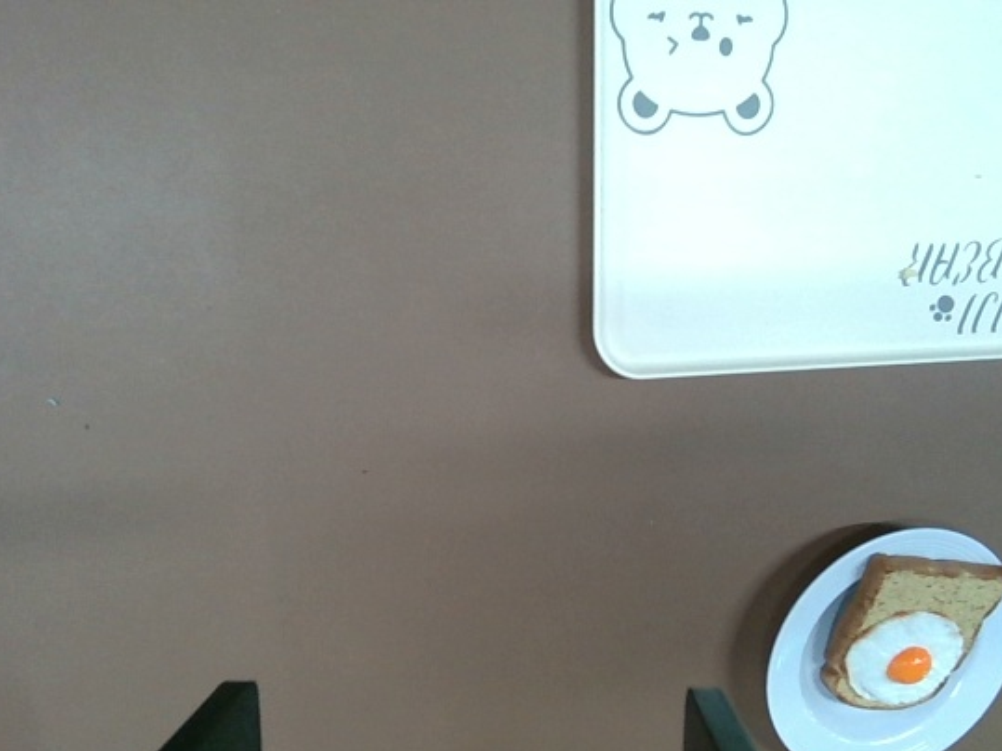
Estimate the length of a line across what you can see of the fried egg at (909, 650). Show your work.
Real size: about 8.6 cm
Edge pixels: (864, 696), (943, 617)
Apparent size = sqrt((943 - 864)^2 + (696 - 617)^2) = 112 px
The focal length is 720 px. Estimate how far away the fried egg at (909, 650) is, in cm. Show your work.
Depth = focal length * real size / apparent size = 720 * 8.6 / 112 = 55.3 cm
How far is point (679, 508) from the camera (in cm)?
53.0
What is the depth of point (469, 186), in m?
0.45
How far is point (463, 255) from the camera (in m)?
0.46
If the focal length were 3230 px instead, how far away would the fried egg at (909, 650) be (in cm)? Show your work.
Depth = focal length * real size / apparent size = 3230 * 8.6 / 112 = 248.0 cm
